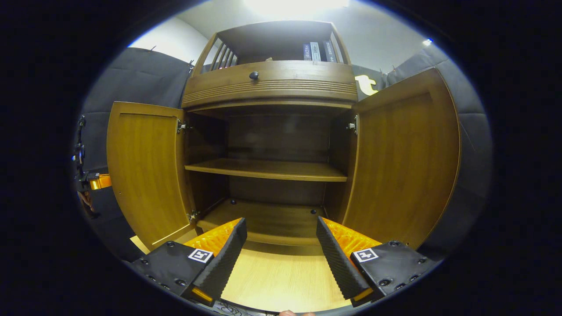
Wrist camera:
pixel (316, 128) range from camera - 66 cm
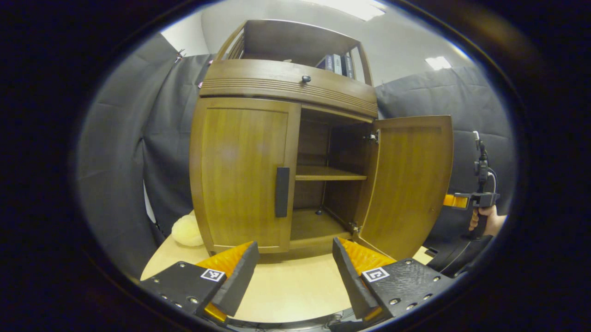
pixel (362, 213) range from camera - 51 cm
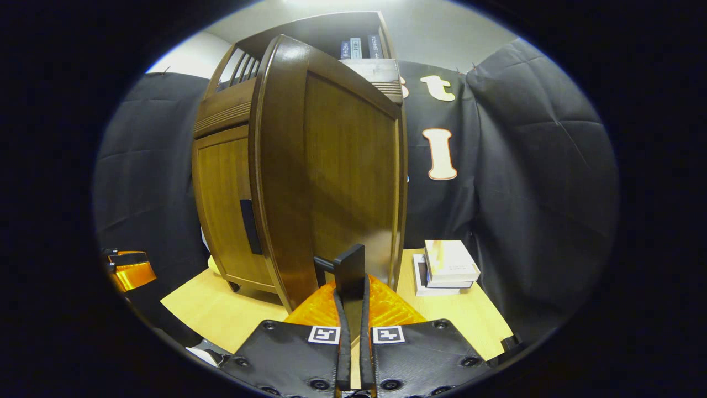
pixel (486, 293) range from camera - 57 cm
